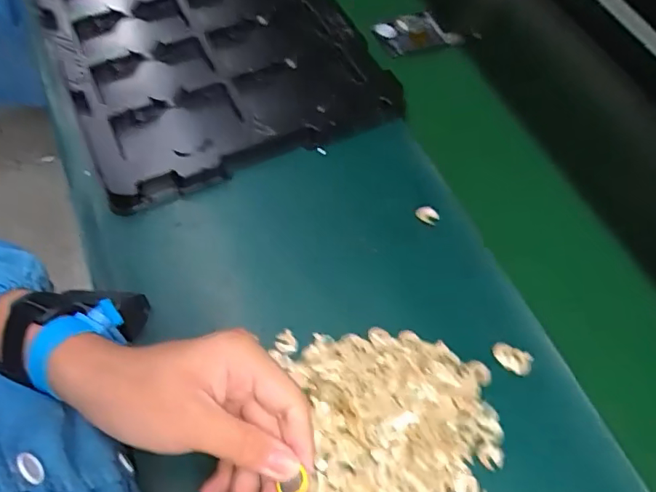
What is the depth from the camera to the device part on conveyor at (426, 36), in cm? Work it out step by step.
Edges: (385, 48), (476, 33)
Actual size across the line of sight ~ 10.9 cm
Size in the image = sqrt((476 - 385)**2 + (48 - 33)**2) = 92 px
Focal length ~ 520 px
Depth = focal length * actual size / size in the image = 520 * 10.9 / 92 = 61.6 cm
